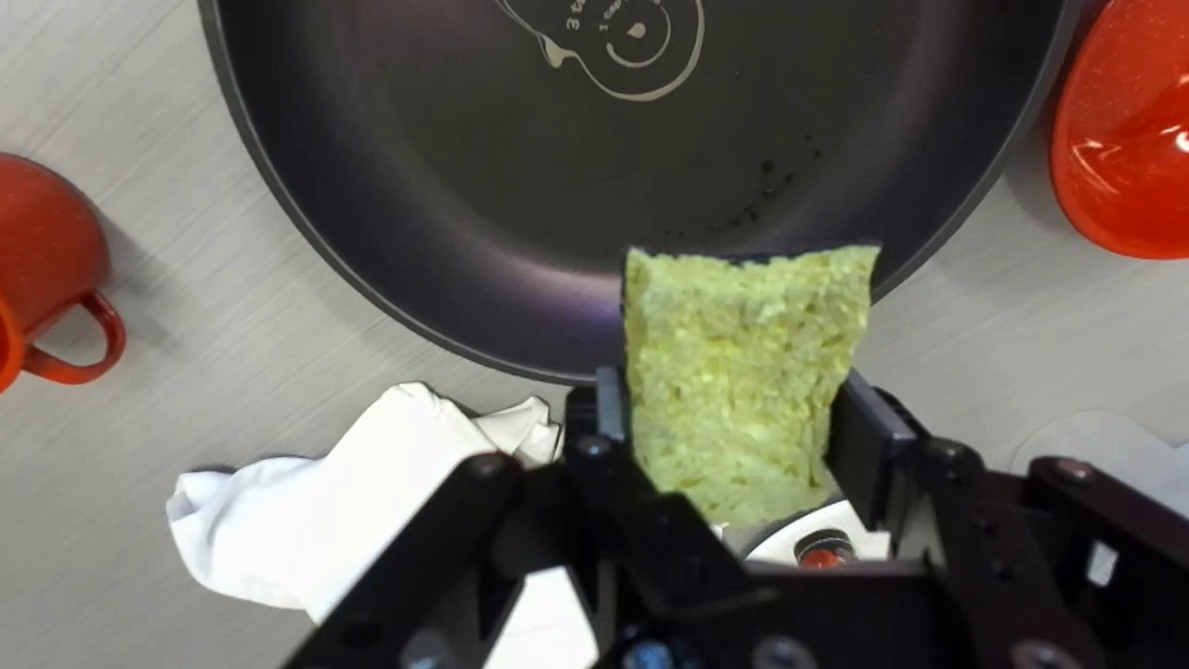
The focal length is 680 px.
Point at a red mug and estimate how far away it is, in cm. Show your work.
Location: (43, 252)
Endpoints: (63, 177), (63, 384)
Apparent size = 384 - 177 = 207 px
True size ≈ 9.5 cm
Distance from the camera = focal length · true size / apparent size = 680 · 9.5 / 207 = 31.2 cm
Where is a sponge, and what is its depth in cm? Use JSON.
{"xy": [751, 352], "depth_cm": 14.4}
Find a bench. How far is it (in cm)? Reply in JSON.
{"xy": [101, 502], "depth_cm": 43.8}
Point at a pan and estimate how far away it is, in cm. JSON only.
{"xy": [575, 163], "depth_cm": 32.5}
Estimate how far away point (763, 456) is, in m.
0.154
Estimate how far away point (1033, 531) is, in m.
0.114
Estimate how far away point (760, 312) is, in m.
0.139
